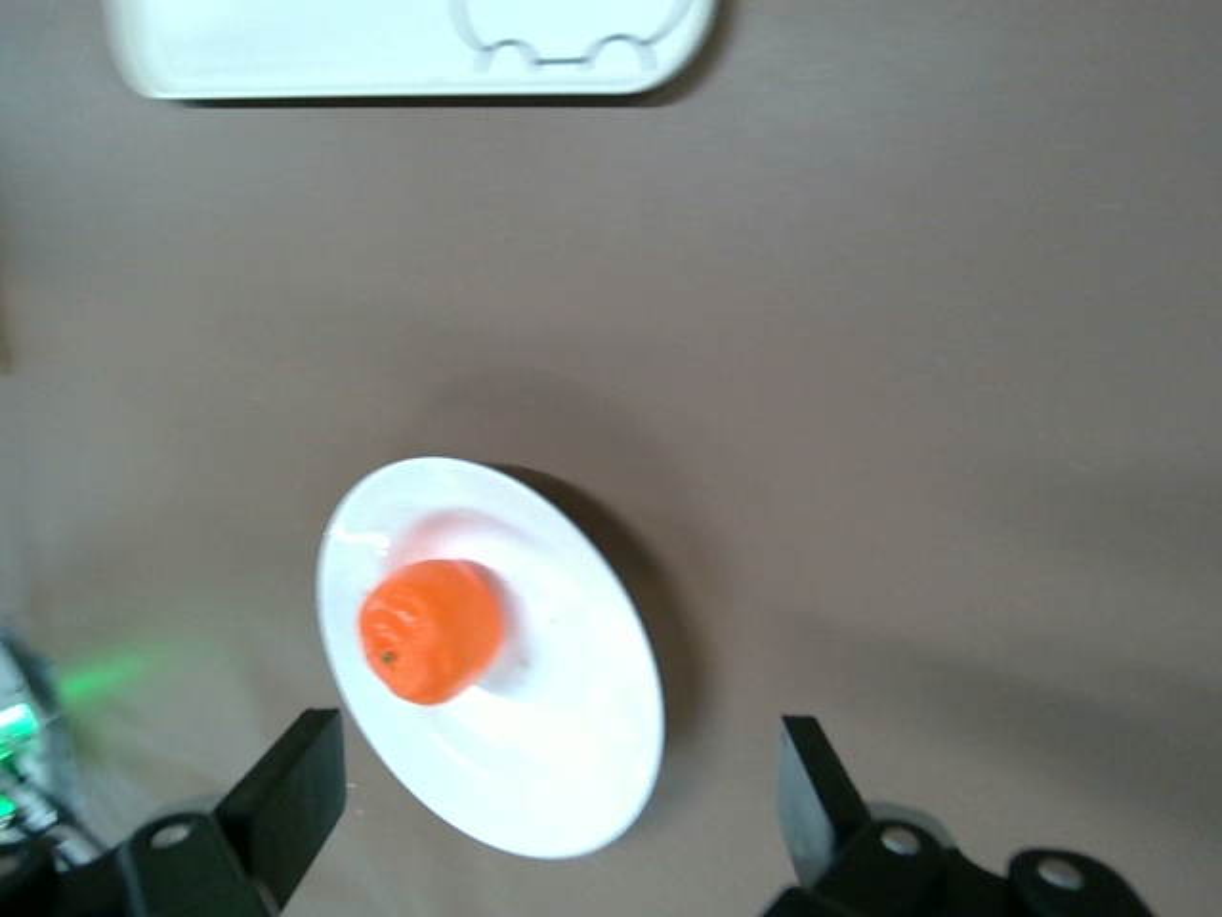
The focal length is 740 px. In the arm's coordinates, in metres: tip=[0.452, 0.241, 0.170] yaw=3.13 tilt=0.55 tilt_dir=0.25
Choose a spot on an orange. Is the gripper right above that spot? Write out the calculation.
Orange: at (430, 621)
Where the gripper would land: (799, 509)
Gap right in the picture ≈ -0.168 m
Gap up in the picture ≈ -0.070 m
Picture right, in the arm's axes = (cos(yaw), sin(yaw)) = (cos(3.13), sin(3.13)) = (-1.000, 0.012)
Picture up, in the arm's axes = (-sin(yaw), cos(yaw)) = (-0.012, -1.000)
Move = gap right · picture right + gap up · picture up = -0.168 · (-1.000, 0.012) + (-0.070) · (-0.012, -1.000) = (0.169, 0.068) m
New position = tip + move = (0.452, 0.241) + (0.169, 0.068) = (0.621, 0.309) m
Length of the move = √(0.169² + 0.068²) = 0.182 m
Lined up (within 0.02 m)? 0.182 ≥ 0.02, so no
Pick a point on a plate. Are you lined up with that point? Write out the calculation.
Plate: at (541, 763)
Where the gripper would land: (799, 509)
Gap right in the picture ≈ -0.131 m
Gap up in the picture ≈ -0.163 m
Picture right, in the arm's axes = (cos(yaw), sin(yaw)) = (cos(3.13), sin(3.13)) = (-1.000, 0.012)
Picture up, in the arm's axes = (-sin(yaw), cos(yaw)) = (-0.012, -1.000)
Move = gap right · picture right + gap up · picture up = -0.131 · (-1.000, 0.012) + (-0.163) · (-0.012, -1.000) = (0.133, 0.161) m
New position = tip + move = (0.452, 0.241) + (0.133, 0.161) = (0.585, 0.402) m
Length of the move = √(0.133² + 0.161²) = 0.209 m
Lined up (within 0.02 m)? 0.209 ≥ 0.02, so no
